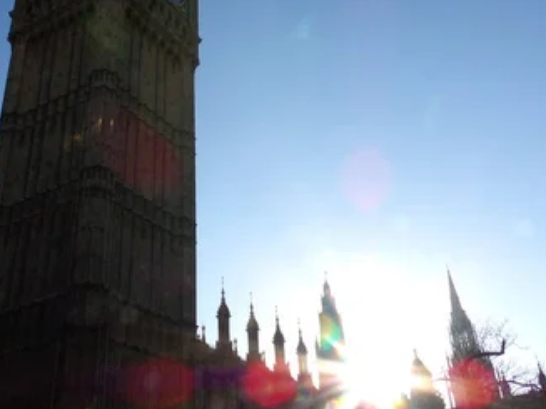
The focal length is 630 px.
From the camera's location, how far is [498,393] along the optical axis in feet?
105

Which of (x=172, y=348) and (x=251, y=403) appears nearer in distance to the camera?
(x=172, y=348)

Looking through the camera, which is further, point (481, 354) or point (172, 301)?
point (172, 301)

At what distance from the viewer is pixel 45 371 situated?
30698 millimetres

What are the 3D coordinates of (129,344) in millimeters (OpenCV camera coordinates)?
(-7303, 7112, 32237)

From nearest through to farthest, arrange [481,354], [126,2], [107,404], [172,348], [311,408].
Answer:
[481,354] → [107,404] → [172,348] → [126,2] → [311,408]

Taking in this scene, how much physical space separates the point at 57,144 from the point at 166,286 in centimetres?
1074

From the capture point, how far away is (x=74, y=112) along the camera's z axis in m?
38.0

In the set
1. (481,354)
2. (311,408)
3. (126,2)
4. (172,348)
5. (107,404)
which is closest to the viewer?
(481,354)

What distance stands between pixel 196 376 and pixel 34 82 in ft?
71.6

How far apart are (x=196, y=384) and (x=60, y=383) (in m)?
8.28

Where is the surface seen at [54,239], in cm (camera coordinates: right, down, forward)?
(-1197, 191, 3464)

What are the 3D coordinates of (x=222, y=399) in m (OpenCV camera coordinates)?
(-3.49, 13.53, 44.05)

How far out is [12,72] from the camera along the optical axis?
42.6 metres

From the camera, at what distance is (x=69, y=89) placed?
39.1 metres

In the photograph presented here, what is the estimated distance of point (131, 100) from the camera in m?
39.1

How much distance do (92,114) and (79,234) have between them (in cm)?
757

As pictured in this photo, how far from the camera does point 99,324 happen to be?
30799mm

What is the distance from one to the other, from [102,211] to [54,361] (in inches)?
313

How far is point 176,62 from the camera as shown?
4559 centimetres

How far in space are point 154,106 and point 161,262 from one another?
36.2 feet

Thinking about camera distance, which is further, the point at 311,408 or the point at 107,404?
the point at 311,408

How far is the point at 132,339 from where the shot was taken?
3270 centimetres
